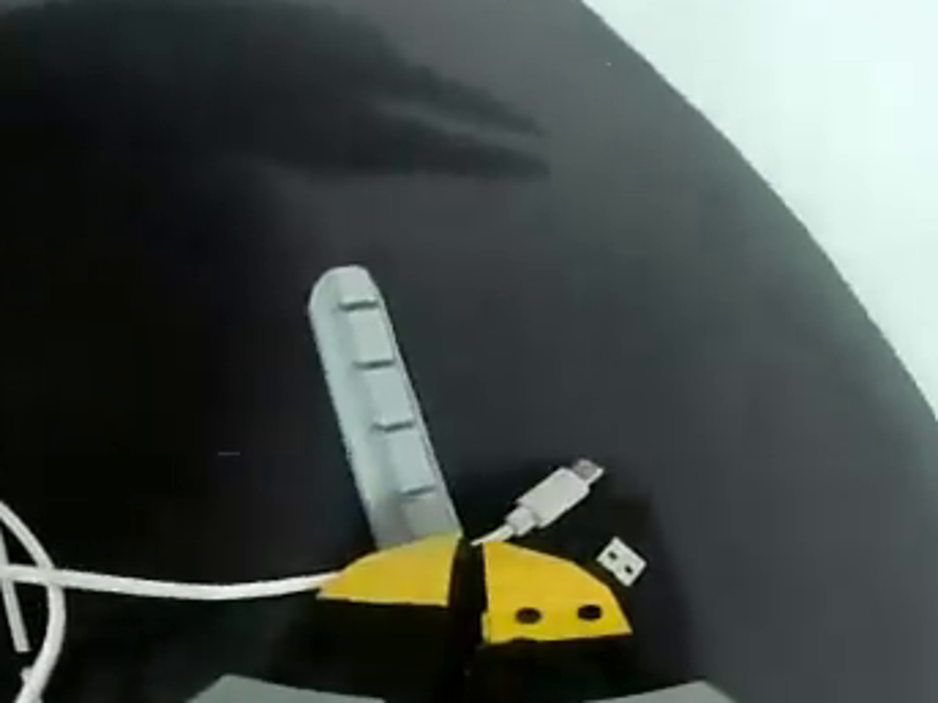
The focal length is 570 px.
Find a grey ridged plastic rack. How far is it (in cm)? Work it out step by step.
Position in the image: (377, 426)
Opposite edges: (340, 423), (415, 398)
Apparent span = sqrt((415 - 340)^2 + (423 - 398)^2) = 79 px
Actual span: about 1.9 cm
Depth = focal length * actual span / apparent span = 570 * 1.9 / 79 = 13.7 cm
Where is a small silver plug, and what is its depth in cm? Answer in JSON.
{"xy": [557, 497], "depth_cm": 13.3}
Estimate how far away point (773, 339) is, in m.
0.23
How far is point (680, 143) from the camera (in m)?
0.31
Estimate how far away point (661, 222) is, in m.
0.25
